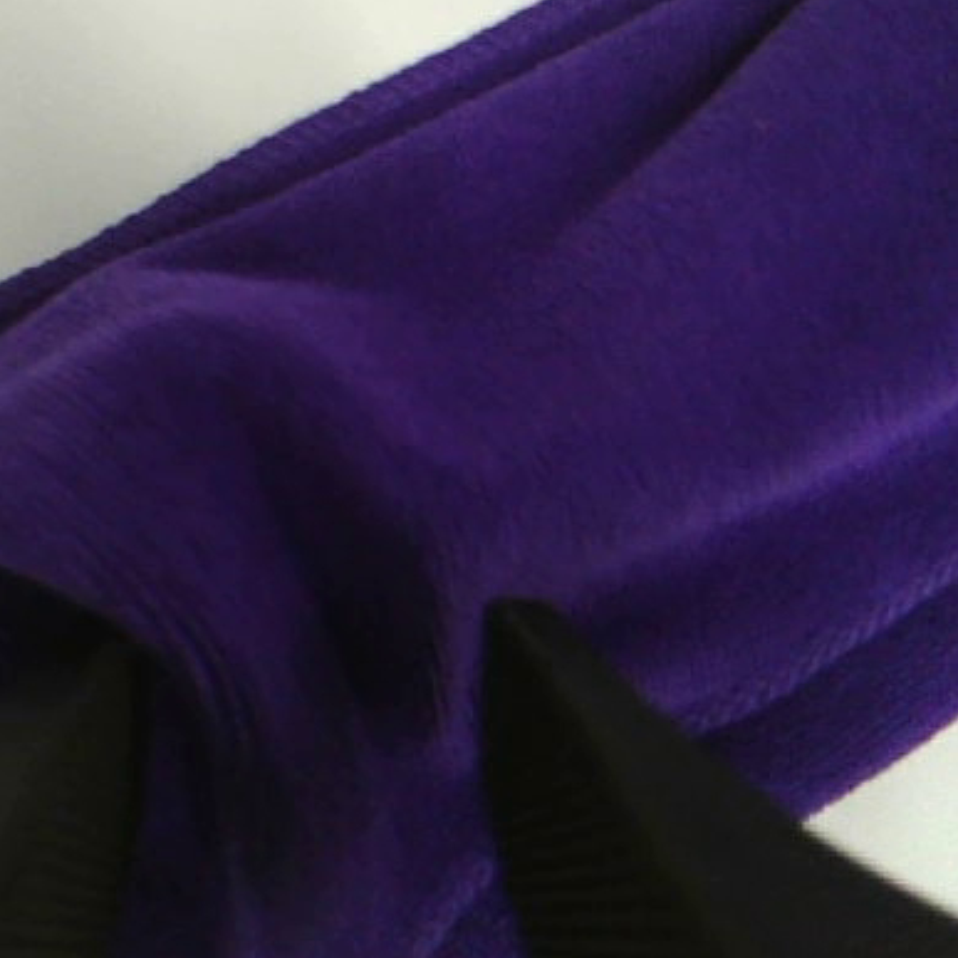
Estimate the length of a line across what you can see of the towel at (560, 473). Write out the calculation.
Real span ~ 9.1 cm
Edges: (356, 95), (701, 735)
Span in the image = sqrt((701 - 356)**2 + (735 - 95)**2) = 727 px
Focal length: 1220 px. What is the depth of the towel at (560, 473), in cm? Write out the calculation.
Distance = focal length * real span / span in the image = 1220 * 9.1 / 727 = 15.3 cm
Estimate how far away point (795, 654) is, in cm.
15.0
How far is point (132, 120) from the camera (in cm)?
17.1
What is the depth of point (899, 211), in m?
0.153
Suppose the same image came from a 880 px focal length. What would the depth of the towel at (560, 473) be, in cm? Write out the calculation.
Distance = focal length * real span / span in the image = 880 * 9.1 / 727 = 11.0 cm
